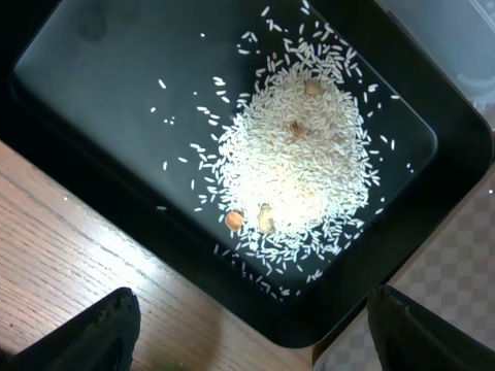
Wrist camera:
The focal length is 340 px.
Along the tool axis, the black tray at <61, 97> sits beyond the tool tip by 5.8 inches.
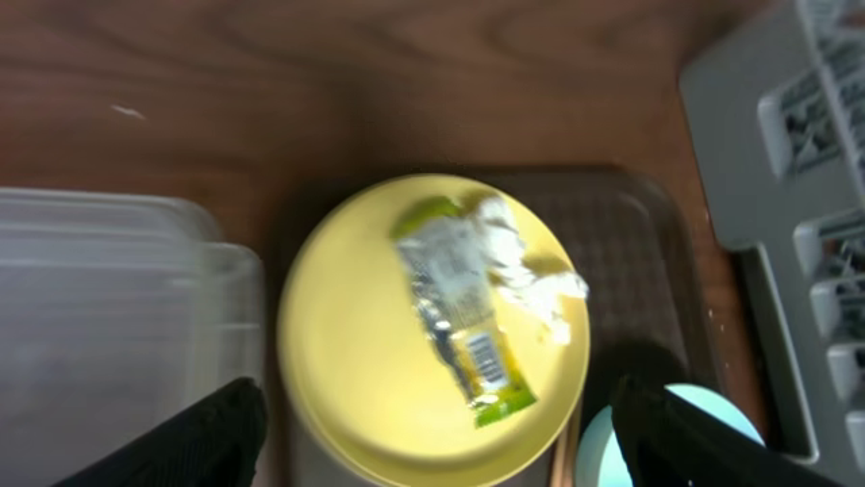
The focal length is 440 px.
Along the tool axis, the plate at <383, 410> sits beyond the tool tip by 4.7 inches.
